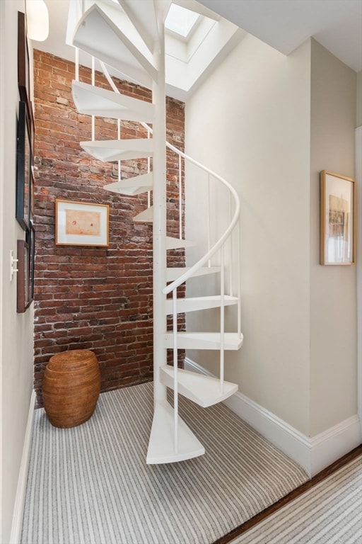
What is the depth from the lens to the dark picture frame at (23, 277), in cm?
138.3
